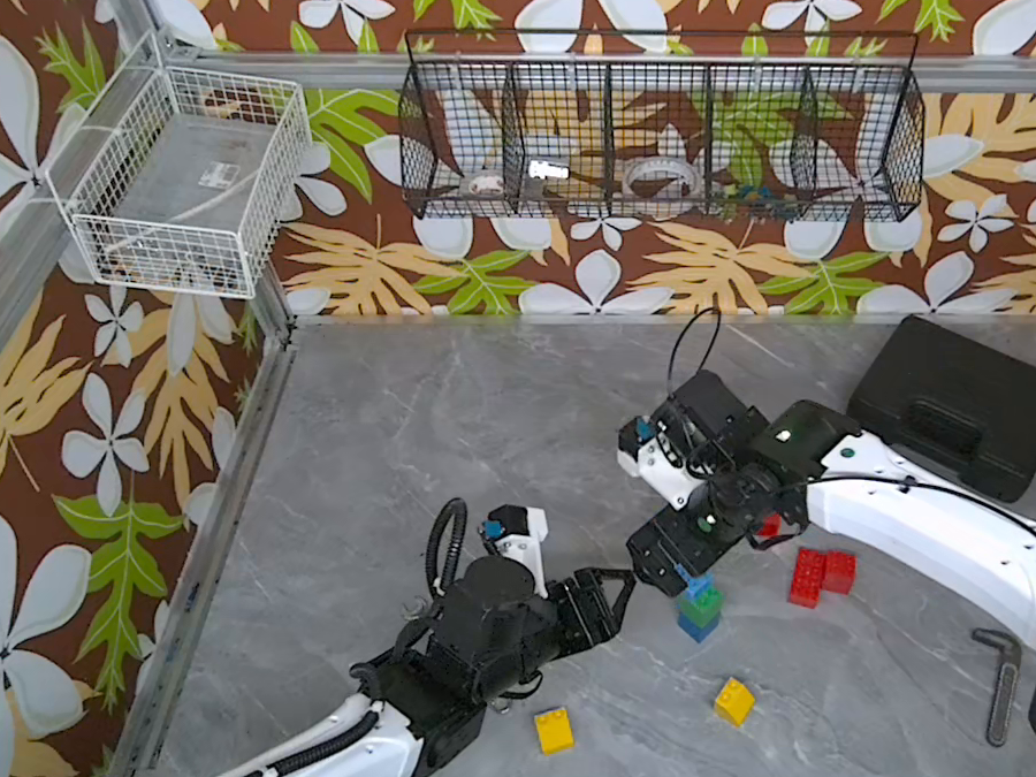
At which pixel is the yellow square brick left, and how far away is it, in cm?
(555, 728), 84.7 cm
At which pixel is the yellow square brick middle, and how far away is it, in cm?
(736, 701), 86.6 cm
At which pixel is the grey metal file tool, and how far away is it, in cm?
(1007, 668), 90.1 cm
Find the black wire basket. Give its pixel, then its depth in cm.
(560, 127), 101.0 cm
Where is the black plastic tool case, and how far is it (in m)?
(987, 411), 1.073 m
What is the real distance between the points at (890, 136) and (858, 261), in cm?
23.2
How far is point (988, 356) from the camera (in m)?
1.130
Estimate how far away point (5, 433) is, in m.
0.724
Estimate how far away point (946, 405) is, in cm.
106.1
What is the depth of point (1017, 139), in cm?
103.7
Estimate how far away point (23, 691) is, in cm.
74.3
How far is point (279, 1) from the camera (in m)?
0.902
